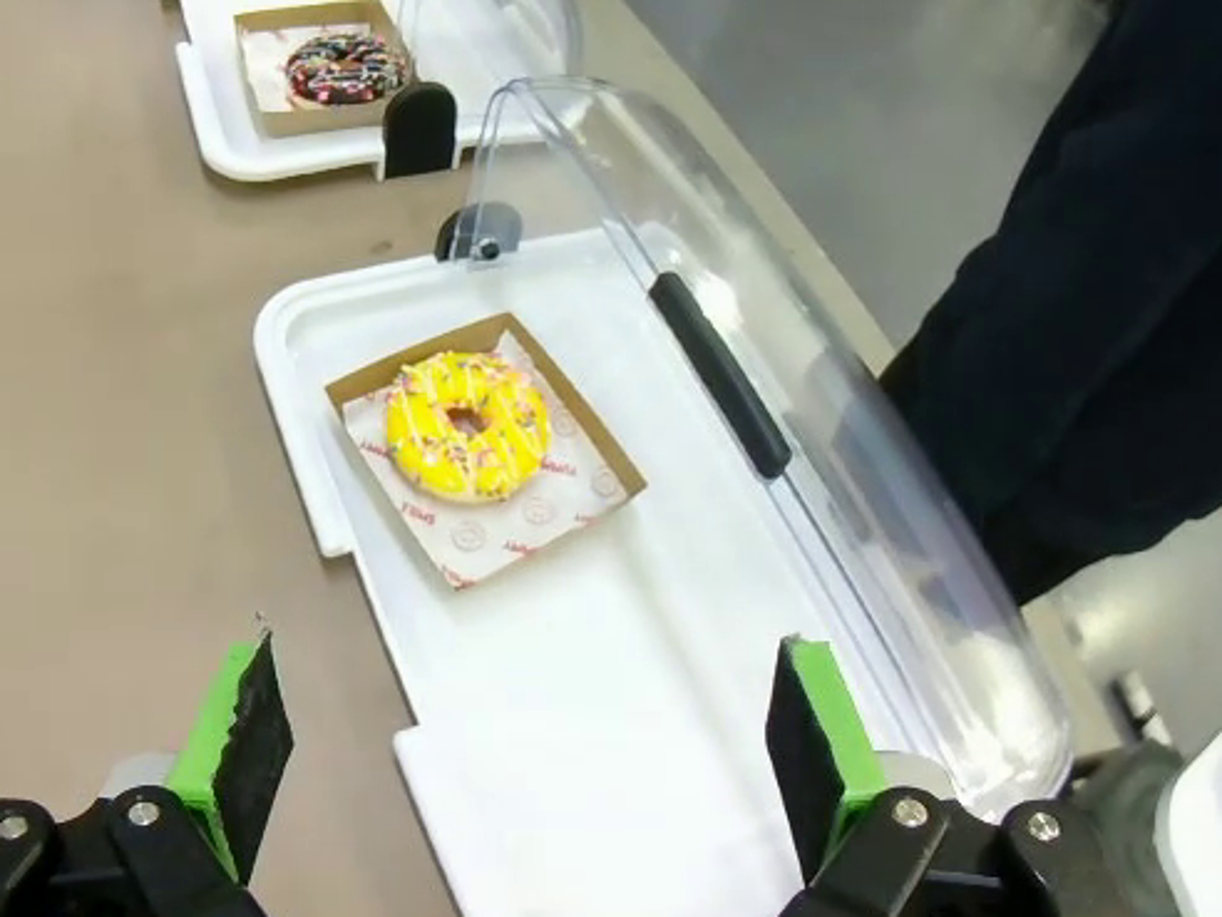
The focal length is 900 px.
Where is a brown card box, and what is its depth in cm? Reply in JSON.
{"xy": [299, 120], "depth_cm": 62.8}
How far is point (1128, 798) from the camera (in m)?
1.018
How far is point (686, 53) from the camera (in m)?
2.466
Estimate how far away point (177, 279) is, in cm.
56.4
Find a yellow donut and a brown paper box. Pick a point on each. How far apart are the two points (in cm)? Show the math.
Yellow donut: pixel (460, 465), depth ≈ 48.7 cm
Brown paper box: pixel (475, 336), depth ≈ 54.0 cm
Difference in the image plane ≈ 7.5 cm
Depth difference = 54.0 − 48.7 = 5.3 cm
Total distance = √(difference in the image plane² + depth difference²) = √(7.5² + 5.3²) = 9.2 cm
